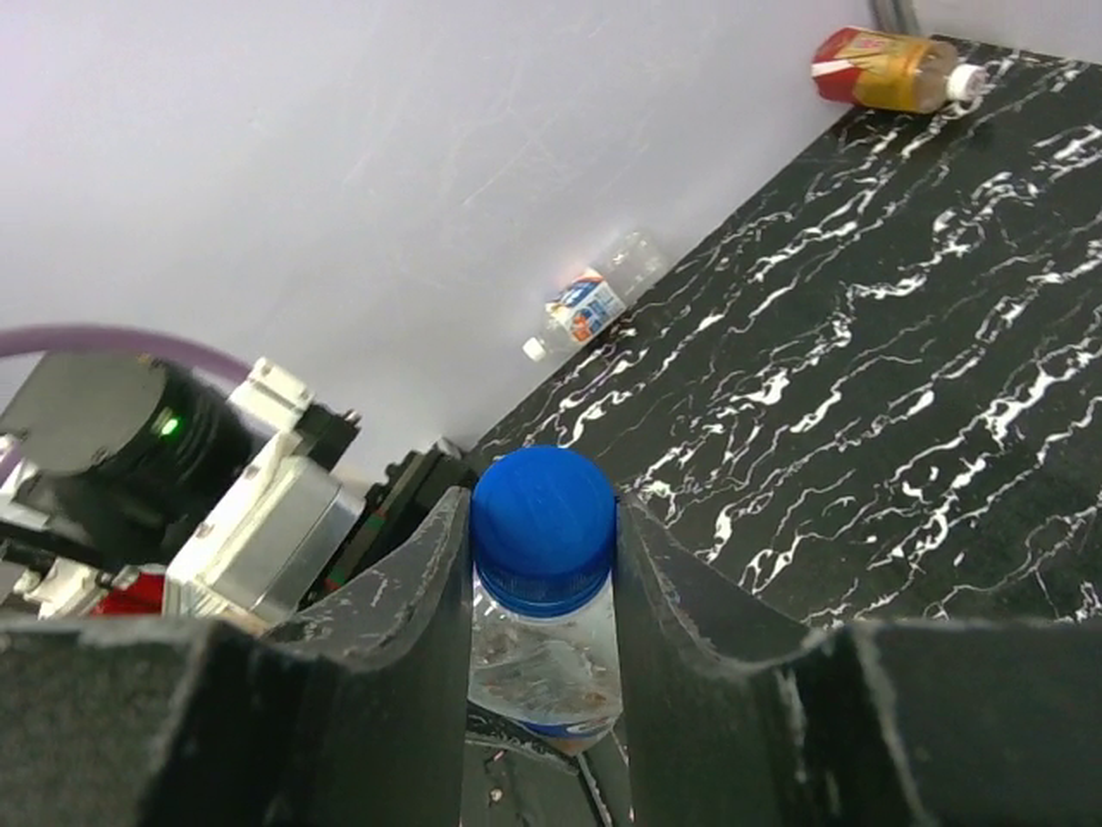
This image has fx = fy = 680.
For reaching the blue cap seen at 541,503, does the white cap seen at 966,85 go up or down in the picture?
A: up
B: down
B
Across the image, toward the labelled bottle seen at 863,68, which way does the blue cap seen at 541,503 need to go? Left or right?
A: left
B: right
B
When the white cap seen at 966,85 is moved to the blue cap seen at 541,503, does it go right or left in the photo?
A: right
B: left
B
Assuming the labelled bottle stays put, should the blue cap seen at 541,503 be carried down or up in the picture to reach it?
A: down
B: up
B
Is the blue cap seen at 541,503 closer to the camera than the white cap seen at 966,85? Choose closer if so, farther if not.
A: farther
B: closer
B
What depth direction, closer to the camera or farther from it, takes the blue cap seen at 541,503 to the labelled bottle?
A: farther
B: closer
A
